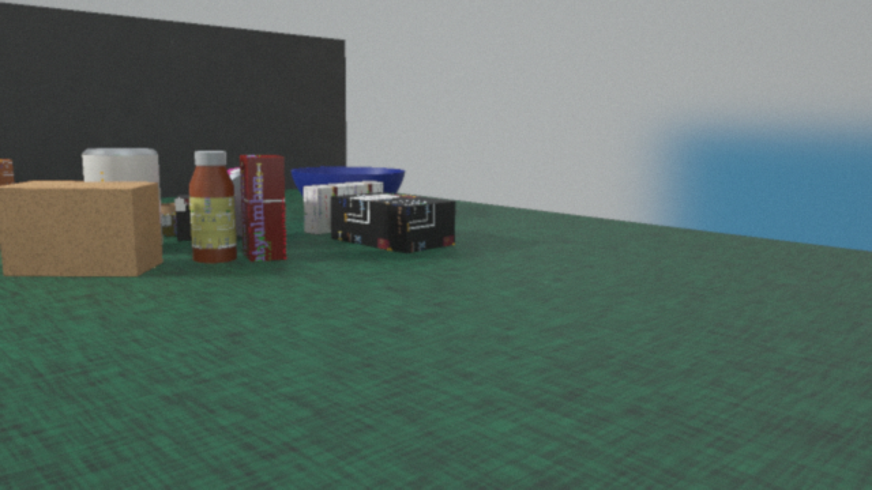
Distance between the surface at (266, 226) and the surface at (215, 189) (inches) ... 2.4 inches
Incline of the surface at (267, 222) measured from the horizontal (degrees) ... 90 degrees
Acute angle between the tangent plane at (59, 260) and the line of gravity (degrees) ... 0 degrees
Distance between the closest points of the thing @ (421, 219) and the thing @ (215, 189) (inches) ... 5.6 inches
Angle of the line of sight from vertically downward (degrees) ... 80 degrees
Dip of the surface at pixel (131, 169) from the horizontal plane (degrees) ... 90 degrees
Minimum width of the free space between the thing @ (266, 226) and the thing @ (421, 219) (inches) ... 3.9 inches
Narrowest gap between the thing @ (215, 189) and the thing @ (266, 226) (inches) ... 0.3 inches
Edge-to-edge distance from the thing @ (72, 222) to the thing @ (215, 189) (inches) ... 1.2 inches
